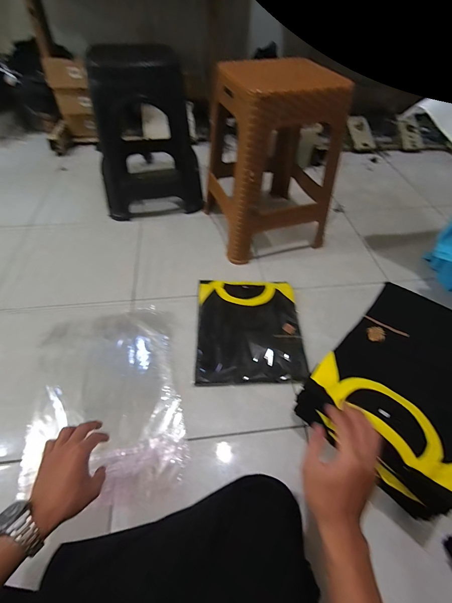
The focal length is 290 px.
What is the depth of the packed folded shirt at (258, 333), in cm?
78.4
